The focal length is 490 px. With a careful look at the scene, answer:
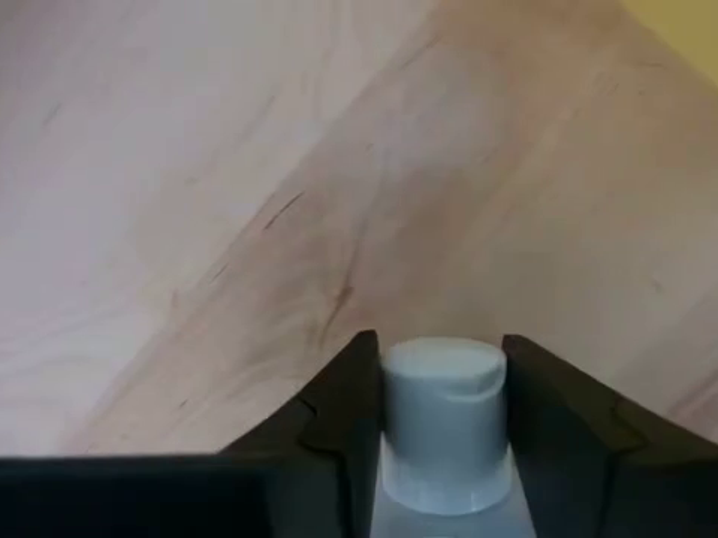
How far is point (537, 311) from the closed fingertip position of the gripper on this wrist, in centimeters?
2.6

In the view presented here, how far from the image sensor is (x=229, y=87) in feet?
0.394

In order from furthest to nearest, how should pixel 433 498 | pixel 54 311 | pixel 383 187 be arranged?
pixel 54 311 > pixel 383 187 > pixel 433 498

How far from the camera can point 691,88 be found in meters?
0.101

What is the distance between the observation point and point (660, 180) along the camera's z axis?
10.4 centimetres

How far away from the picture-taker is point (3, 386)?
5.61 inches

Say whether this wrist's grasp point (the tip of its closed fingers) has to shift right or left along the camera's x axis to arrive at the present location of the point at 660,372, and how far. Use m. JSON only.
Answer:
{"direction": "right", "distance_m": 0.052}

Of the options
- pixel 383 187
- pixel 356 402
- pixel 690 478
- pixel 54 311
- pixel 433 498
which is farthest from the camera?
pixel 54 311

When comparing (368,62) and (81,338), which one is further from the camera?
(81,338)

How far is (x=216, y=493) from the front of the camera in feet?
0.117

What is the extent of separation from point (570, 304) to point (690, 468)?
0.071 metres

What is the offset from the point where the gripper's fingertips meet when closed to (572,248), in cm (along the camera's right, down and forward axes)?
(3.0, -2.5, 0.2)

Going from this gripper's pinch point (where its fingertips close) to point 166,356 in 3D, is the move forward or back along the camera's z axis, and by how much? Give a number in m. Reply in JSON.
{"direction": "forward", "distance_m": 0.024}

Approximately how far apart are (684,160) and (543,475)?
3.03 inches

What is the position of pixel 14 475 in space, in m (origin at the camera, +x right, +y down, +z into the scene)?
(-0.025, 0.015, 0.037)

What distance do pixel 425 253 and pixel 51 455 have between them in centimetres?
12.0

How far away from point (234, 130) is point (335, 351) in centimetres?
6.0

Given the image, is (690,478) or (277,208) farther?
(277,208)

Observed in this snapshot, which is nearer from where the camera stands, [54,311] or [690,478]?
[690,478]

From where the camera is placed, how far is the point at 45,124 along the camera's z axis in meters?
0.130

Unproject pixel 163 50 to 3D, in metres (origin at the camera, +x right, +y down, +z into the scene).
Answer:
(-0.047, -0.053, 0.122)

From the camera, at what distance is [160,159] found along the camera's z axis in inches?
4.94

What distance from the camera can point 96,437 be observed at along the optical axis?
0.139 metres

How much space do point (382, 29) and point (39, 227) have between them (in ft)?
0.334

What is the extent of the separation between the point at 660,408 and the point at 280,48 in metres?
0.126

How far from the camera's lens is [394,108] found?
11.3 cm

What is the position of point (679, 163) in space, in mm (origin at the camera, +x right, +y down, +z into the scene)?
(73, -24, 103)
